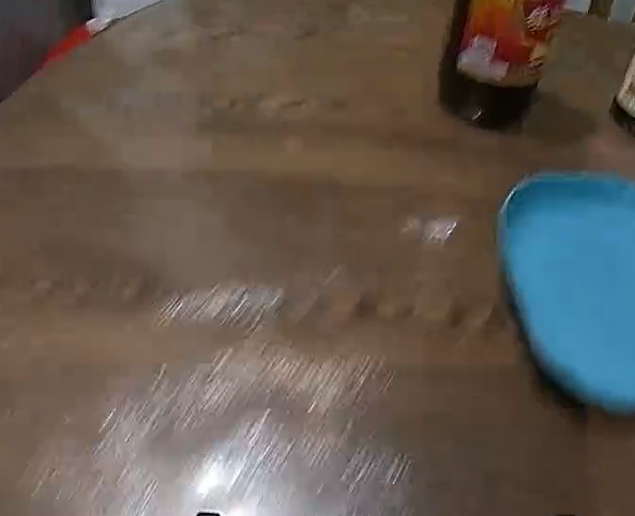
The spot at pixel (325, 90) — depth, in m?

0.378

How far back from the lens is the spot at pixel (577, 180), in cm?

28.1

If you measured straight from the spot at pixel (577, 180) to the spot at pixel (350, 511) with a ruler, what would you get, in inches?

8.0

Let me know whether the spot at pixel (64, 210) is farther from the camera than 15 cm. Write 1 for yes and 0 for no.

1

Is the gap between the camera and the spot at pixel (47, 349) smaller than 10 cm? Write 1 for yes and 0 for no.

0

